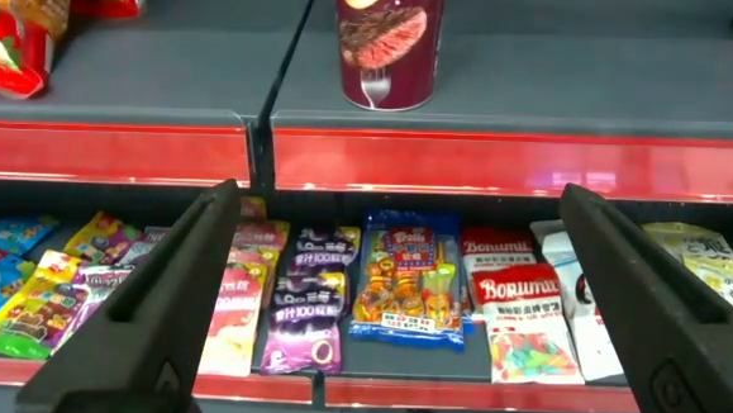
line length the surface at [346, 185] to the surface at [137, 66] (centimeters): 20.3
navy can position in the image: Not in frame.
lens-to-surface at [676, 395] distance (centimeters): 7.6
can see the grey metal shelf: Yes.
